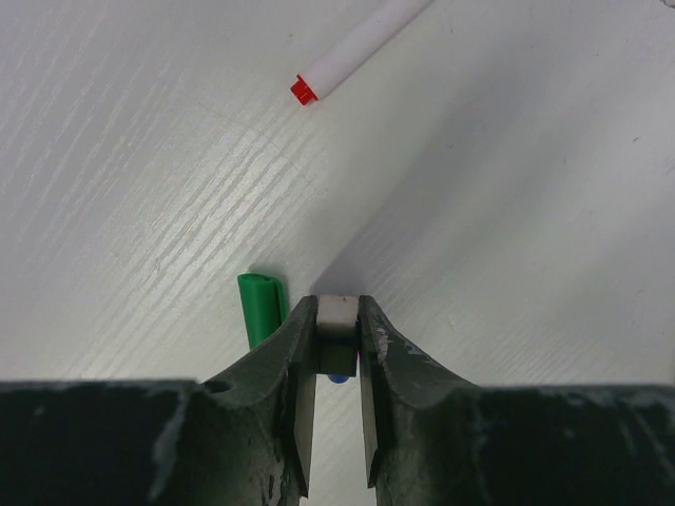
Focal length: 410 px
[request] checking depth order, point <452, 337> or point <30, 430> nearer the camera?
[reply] point <30, 430>
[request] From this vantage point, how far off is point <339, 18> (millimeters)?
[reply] ~127 mm
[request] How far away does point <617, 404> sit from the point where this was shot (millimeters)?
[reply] ~33 mm
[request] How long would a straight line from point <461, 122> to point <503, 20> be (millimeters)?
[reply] ~33 mm
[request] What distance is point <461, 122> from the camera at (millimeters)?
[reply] ~135 mm
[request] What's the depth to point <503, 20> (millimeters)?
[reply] ~128 mm
